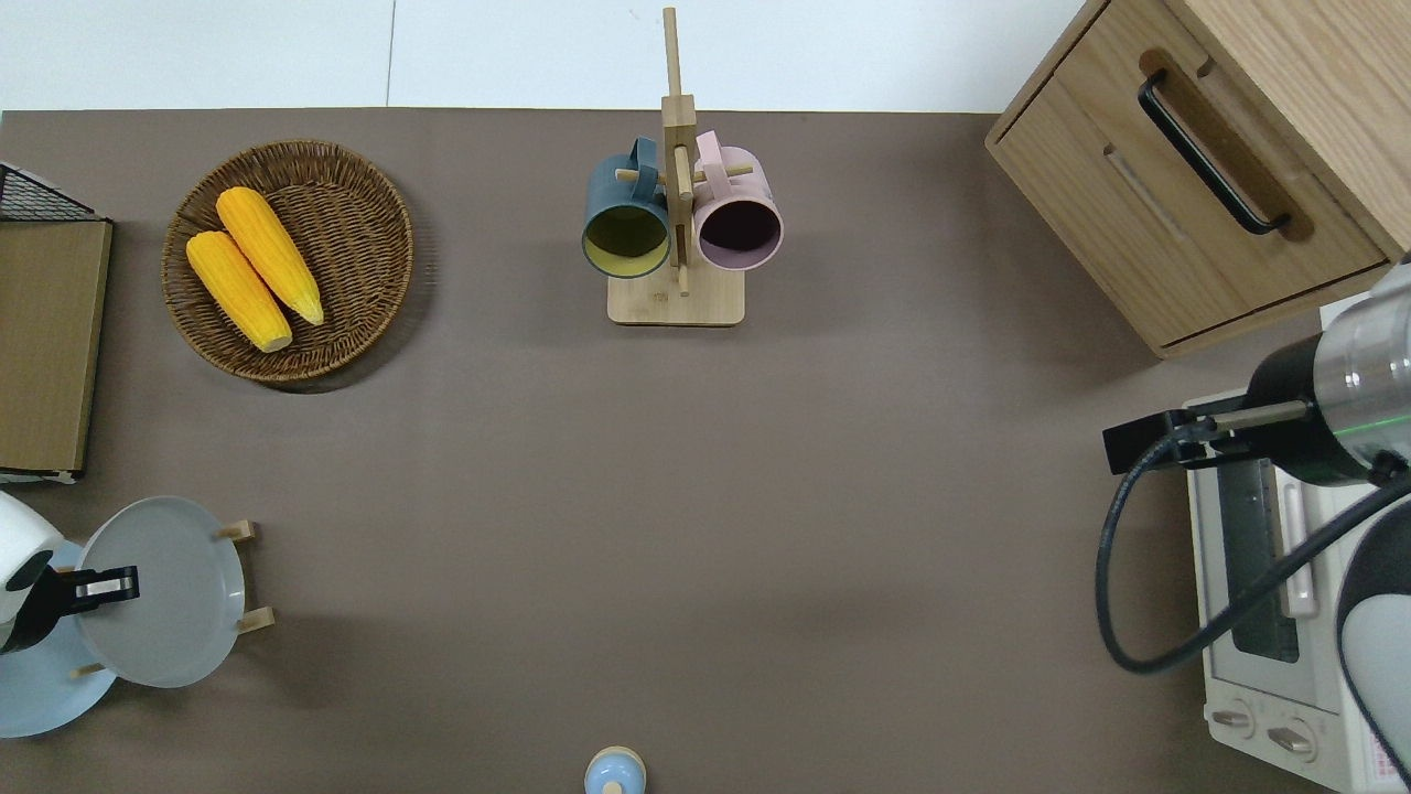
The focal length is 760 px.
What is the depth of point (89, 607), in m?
0.640
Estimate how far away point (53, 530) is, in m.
0.536
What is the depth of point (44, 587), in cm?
57.2
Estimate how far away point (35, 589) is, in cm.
56.4
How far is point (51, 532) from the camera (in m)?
0.531
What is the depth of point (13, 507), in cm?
52.9
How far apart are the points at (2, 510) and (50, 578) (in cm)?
8.4
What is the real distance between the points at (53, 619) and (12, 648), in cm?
2.9
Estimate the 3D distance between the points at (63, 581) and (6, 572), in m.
0.088
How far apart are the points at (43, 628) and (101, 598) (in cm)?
8.4
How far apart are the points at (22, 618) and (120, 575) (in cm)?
8.1
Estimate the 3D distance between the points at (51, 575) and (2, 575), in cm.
8.0
